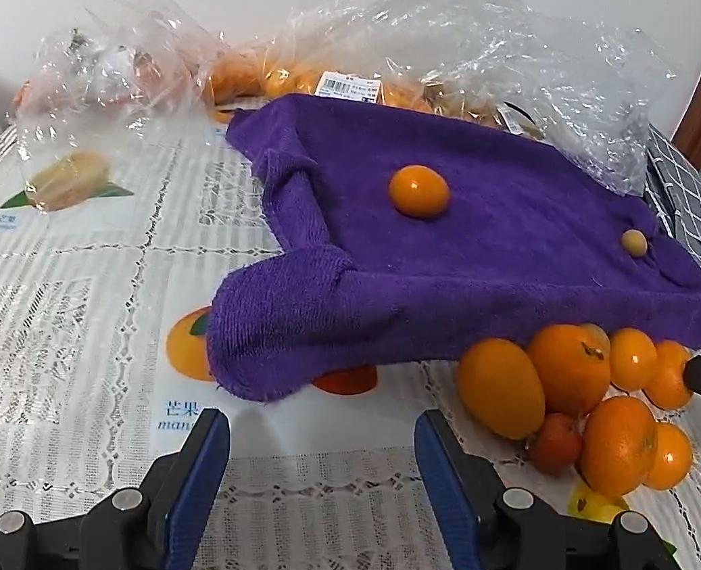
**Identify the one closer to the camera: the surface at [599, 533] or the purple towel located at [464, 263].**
surface at [599, 533]

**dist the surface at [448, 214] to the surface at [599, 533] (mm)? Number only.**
222

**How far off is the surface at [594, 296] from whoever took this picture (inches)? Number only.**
7.1

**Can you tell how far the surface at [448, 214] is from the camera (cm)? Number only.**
26.3

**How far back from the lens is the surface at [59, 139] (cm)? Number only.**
21.2

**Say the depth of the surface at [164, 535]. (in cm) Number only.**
6.1

